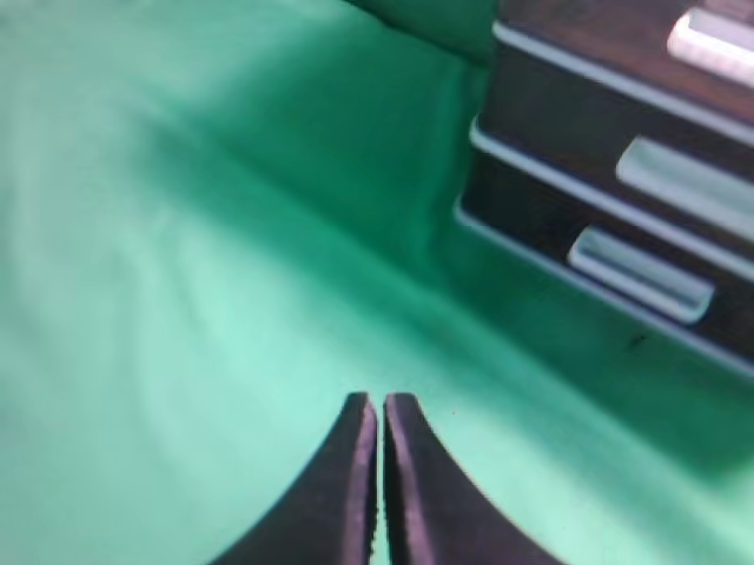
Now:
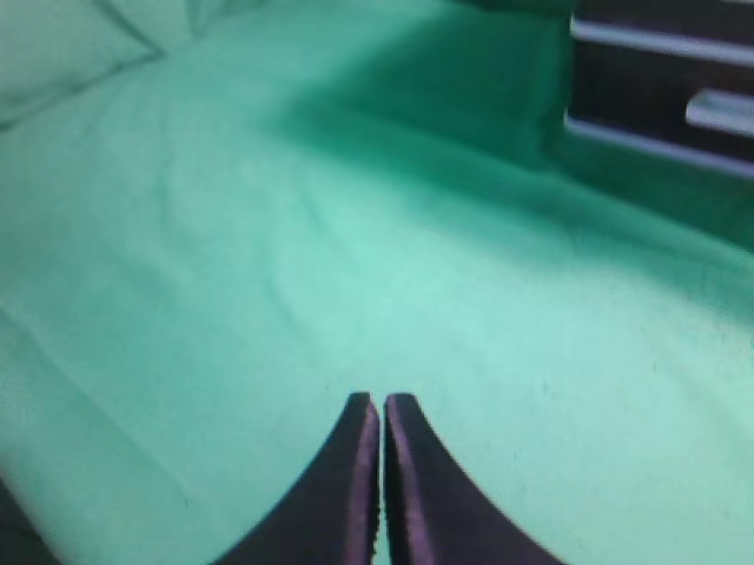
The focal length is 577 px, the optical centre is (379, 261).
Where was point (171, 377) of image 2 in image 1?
out of view
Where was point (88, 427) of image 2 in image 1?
out of view
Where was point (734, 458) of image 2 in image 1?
out of view
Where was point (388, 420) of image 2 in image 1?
on the gripper
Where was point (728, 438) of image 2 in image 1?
out of view
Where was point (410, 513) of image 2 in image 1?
on the gripper
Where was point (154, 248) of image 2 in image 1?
out of view
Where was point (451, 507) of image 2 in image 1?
on the gripper
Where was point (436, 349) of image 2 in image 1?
hidden
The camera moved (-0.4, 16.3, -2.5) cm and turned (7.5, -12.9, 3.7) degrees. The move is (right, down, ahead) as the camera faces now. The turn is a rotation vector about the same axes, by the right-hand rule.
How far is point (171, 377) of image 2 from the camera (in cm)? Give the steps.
Same point in image 1: out of view, so can't triangulate
Estimated depth ~ 37.8 cm
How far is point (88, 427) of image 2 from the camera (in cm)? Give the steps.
Same point in image 1: out of view, so can't triangulate
Estimated depth ~ 36.1 cm
